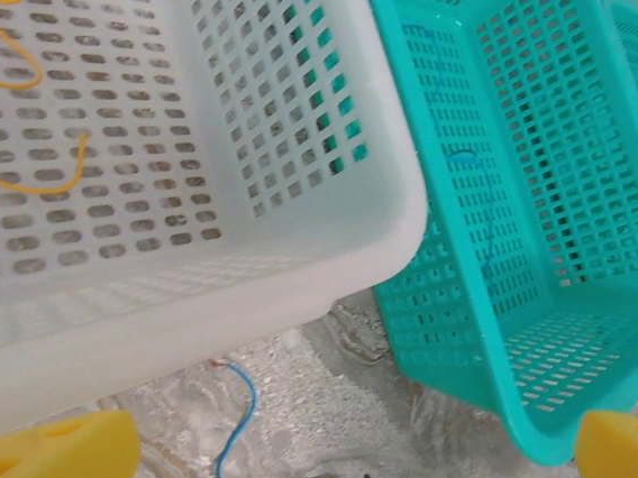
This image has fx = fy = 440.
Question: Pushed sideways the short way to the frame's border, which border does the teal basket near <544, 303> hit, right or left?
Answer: right

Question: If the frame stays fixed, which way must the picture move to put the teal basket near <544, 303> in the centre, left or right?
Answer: left

